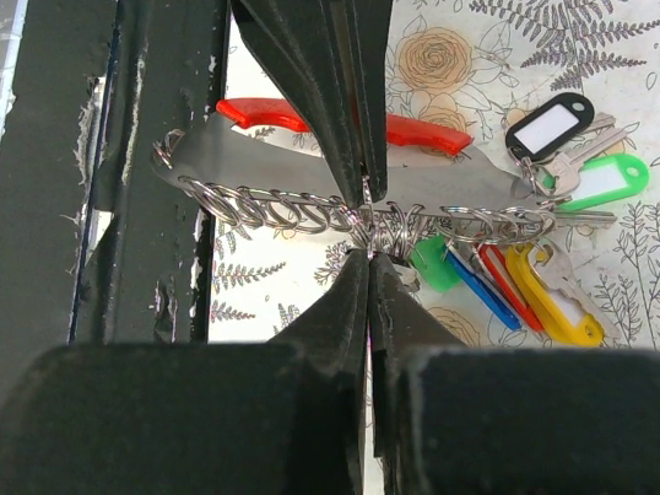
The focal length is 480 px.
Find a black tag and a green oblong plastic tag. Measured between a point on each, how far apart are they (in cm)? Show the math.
Black tag: at (566, 114), depth ≈ 23.3 cm
Green oblong plastic tag: at (617, 176), depth ≈ 22.1 cm
Gap in the image plane ≈ 3.6 cm
Depth gap = 23.3 - 22.1 = 1.2 cm
Straight-line distance = sqrt(gap in the image plane^2 + depth gap^2) = sqrt(3.6^2 + 1.2^2) = 3.8 cm
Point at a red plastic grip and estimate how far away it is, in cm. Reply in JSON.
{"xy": [276, 113], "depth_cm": 21.6}
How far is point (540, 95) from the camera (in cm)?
23.9
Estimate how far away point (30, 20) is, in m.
0.281
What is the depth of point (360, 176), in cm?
14.6
